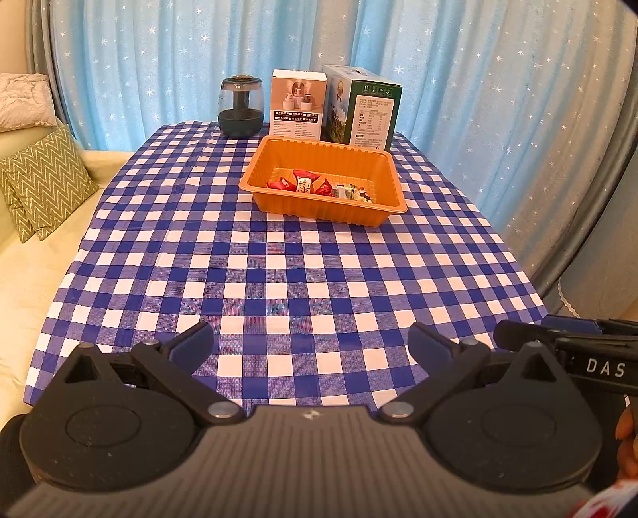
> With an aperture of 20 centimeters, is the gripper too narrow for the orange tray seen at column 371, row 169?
Yes.
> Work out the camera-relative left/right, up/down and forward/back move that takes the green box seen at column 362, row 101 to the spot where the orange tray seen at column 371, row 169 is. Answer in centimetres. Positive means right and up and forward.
(1.4, -16.1, 1.3)
